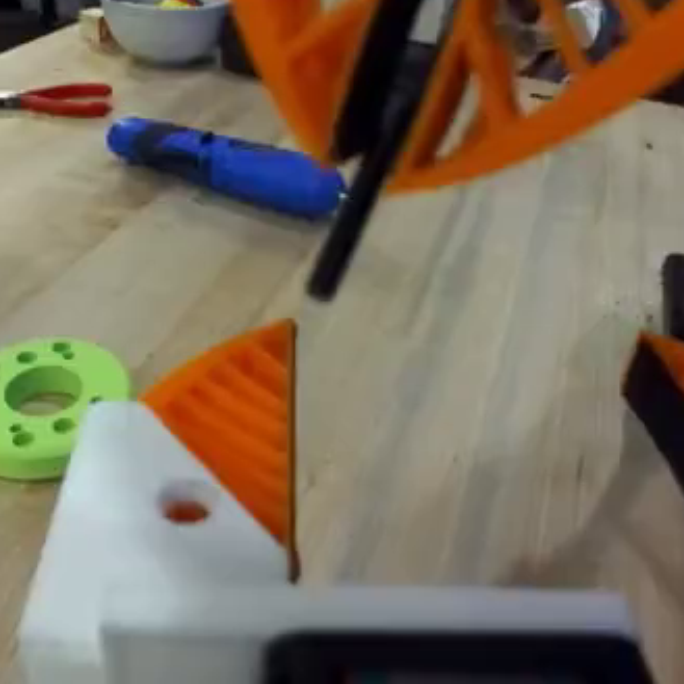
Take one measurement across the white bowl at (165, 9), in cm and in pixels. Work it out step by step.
True span ≈ 12.6 cm
Opposite edges: (104, 20), (223, 20)
Apparent span = 223 − 104 = 119 px
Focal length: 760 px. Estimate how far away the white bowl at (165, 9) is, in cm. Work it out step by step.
Distance from the camera = focal length × true span / apparent span = 760 × 12.6 / 119 = 80.5 cm
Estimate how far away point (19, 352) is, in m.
0.404
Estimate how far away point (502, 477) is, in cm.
38.6
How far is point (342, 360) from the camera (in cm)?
45.1
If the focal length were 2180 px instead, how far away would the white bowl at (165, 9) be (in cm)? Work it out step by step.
Distance from the camera = focal length × true span / apparent span = 2180 × 12.6 / 119 = 230.8 cm
